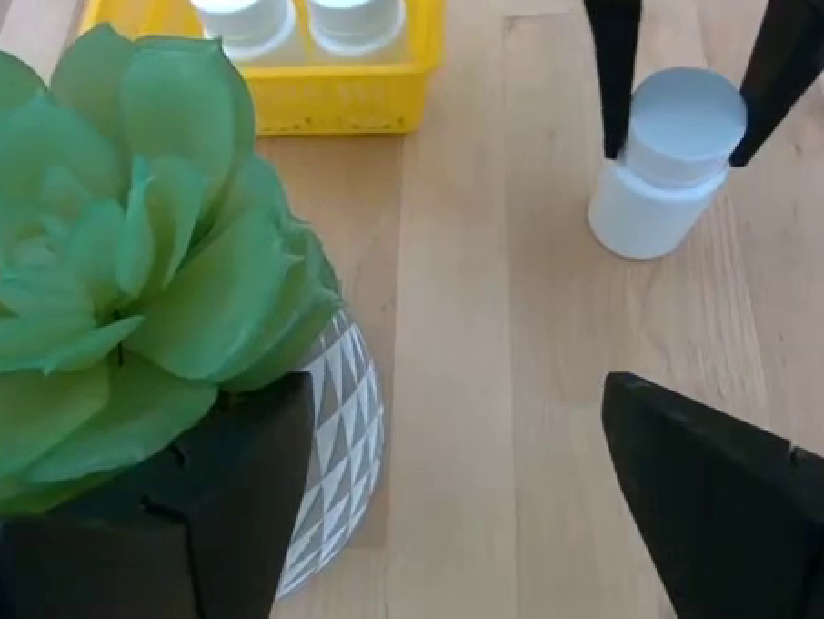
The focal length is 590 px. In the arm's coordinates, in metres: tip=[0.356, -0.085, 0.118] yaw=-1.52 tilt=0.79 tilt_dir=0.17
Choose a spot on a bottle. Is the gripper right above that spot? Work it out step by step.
Bottle: at (663, 181)
Spot straight below the gripper: (463, 479)
Gap right in the picture ≈ 0.069 m
Gap up in the picture ≈ 0.086 m
Picture right, in the arm's axes = (cos(yaw), sin(yaw)) = (cos(-1.52), sin(-1.52)) = (0.051, -0.999)
Picture up, in the arm's axes = (-sin(yaw), cos(yaw)) = (0.999, 0.051)
Move = gap right × picture right + gap up × picture up = 0.069 × (0.051, -0.999) + 0.086 × (0.999, 0.051) = (0.089, -0.065) m
New position = tip + move = (0.356, -0.085) + (0.089, -0.065) = (0.445, -0.150) m
Length of the move = √(0.089² + (-0.065)²) = 0.110 m
Lined up (within 0.02 m)? 0.110 ≥ 0.02, so no
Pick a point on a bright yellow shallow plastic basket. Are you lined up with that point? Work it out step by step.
Bright yellow shallow plastic basket: at (311, 99)
Spot straight below the gripper: (463, 479)
Gap right in the picture ≈ -0.057 m
Gap up in the picture ≈ 0.146 m
Picture right, in the arm's axes = (cos(yaw), sin(yaw)) = (cos(-1.52), sin(-1.52)) = (0.051, -0.999)
Picture up, in the arm's axes = (-sin(yaw), cos(yaw)) = (0.999, 0.051)
Move = gap right × picture right + gap up × picture up = -0.057 × (0.051, -0.999) + 0.146 × (0.999, 0.051) = (0.143, 0.064) m
New position = tip + move = (0.356, -0.085) + (0.143, 0.064) = (0.499, -0.021) m
Length of the move = √(0.143² + 0.064²) = 0.157 m
Lined up (within 0.02 m)? 0.157 ≥ 0.02, so no
